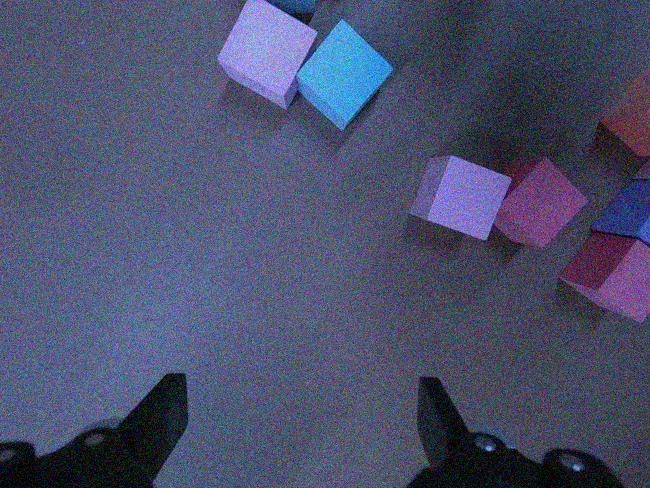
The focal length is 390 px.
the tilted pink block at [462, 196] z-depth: 35cm
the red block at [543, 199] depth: 35cm
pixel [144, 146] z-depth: 39cm
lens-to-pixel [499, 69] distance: 39cm
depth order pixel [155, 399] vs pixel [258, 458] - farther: pixel [258, 458]
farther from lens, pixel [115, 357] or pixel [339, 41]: pixel [115, 357]
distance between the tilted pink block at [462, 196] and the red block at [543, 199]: 8cm
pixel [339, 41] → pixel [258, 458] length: 44cm
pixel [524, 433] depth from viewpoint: 46cm
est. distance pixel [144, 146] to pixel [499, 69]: 36cm
